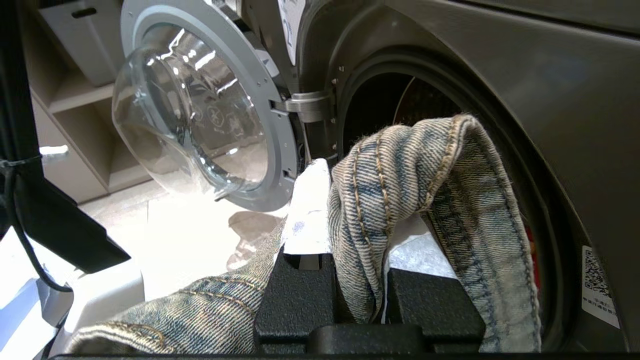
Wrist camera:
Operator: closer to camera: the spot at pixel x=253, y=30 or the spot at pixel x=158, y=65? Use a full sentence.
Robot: For the spot at pixel x=253, y=30 versus the spot at pixel x=158, y=65, closer to the camera is the spot at pixel x=253, y=30.
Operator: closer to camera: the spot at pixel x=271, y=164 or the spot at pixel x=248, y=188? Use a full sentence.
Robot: For the spot at pixel x=271, y=164 versus the spot at pixel x=248, y=188, closer to the camera is the spot at pixel x=271, y=164.
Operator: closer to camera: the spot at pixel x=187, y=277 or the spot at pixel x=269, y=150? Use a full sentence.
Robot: For the spot at pixel x=187, y=277 versus the spot at pixel x=269, y=150, closer to the camera is the spot at pixel x=269, y=150.
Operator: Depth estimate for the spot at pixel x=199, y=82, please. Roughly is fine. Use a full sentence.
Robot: In this image, the depth of the spot at pixel x=199, y=82 is roughly 26 in.
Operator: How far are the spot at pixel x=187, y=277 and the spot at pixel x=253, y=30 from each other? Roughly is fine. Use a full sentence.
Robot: A straight line from the spot at pixel x=187, y=277 to the spot at pixel x=253, y=30 would be 37 in long.
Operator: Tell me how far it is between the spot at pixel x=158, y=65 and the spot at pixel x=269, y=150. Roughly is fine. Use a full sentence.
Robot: Taking depth into account, the spot at pixel x=158, y=65 and the spot at pixel x=269, y=150 are 12 in apart.
